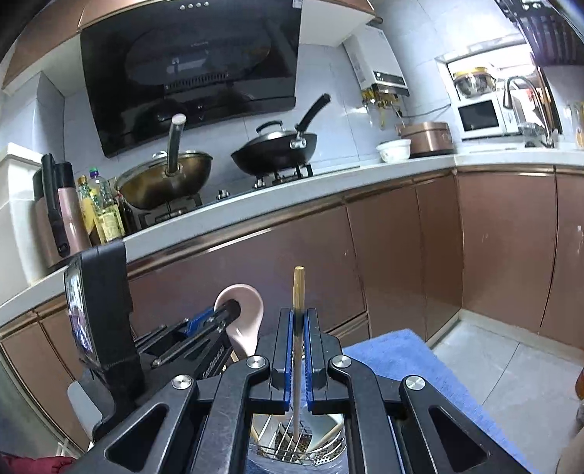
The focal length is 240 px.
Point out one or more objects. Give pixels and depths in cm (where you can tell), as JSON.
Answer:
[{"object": "single chopstick", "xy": [298, 299], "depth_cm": 12.1}, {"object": "wire holder", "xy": [295, 449]}, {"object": "blue mat", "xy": [403, 357], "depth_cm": 36.0}]

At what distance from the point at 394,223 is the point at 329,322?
334 millimetres

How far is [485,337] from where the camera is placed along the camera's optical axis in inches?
29.11

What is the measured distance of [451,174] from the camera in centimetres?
76.1

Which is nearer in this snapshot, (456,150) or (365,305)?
(365,305)

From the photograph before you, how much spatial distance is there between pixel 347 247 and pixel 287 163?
0.366 m

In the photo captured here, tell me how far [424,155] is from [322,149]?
1.906 feet

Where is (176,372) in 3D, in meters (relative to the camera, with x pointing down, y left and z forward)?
(0.071, 0.063, 0.101)

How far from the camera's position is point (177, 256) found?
0.422m

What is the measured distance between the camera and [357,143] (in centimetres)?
123.9

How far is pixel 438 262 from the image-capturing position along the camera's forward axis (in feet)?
2.480

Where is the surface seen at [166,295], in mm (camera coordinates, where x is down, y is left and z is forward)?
(114, 252, 418)

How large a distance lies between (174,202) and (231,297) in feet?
1.871

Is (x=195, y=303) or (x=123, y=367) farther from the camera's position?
(x=195, y=303)

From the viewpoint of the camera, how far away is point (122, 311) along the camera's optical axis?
0.089 meters

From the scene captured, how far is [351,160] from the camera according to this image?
1.228 metres

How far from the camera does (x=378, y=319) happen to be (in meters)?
0.651
